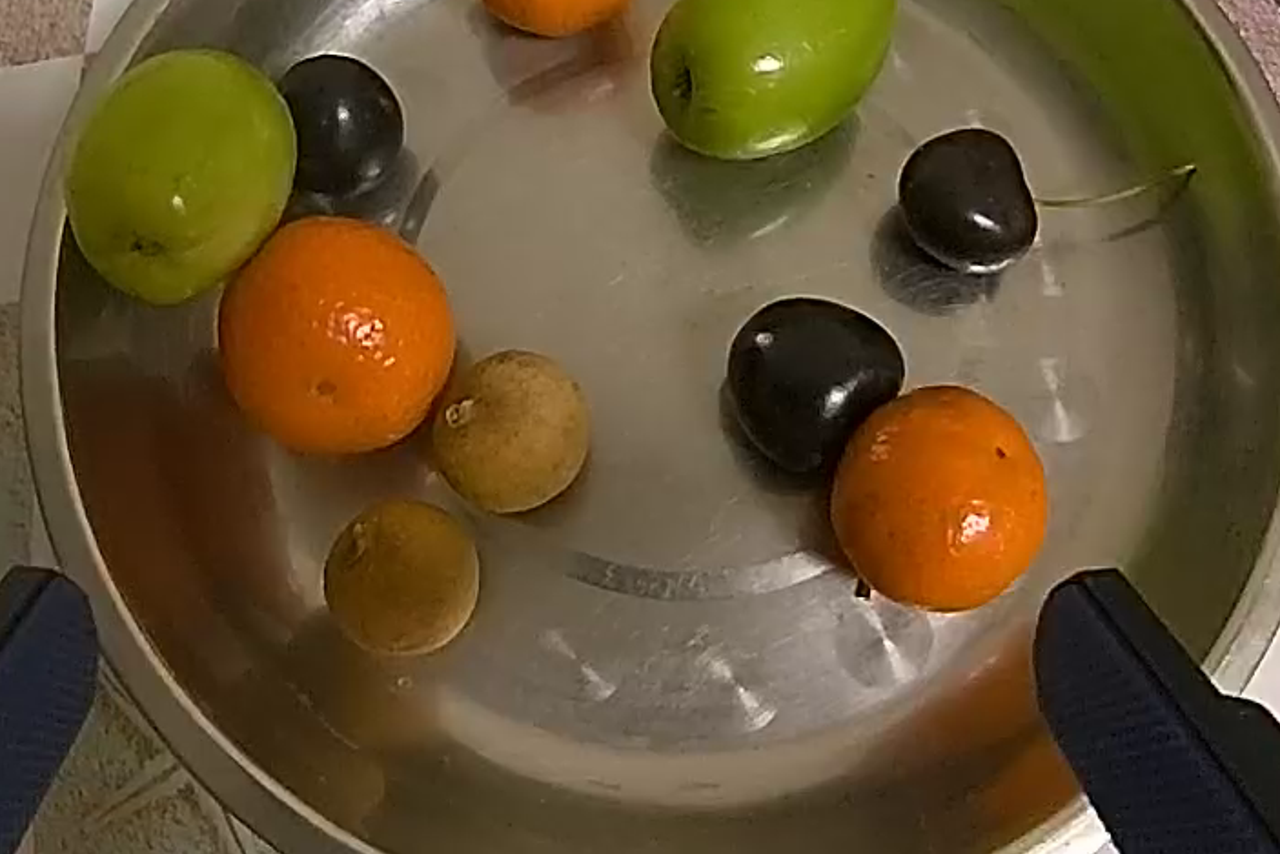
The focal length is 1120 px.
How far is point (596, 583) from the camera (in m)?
0.19
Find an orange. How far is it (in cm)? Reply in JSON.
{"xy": [335, 326], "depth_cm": 17.6}
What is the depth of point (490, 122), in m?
0.23
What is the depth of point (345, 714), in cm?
17.4
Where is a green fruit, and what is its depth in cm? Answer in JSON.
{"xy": [769, 55], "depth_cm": 19.5}
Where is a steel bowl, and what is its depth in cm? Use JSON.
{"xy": [678, 754], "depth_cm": 17.6}
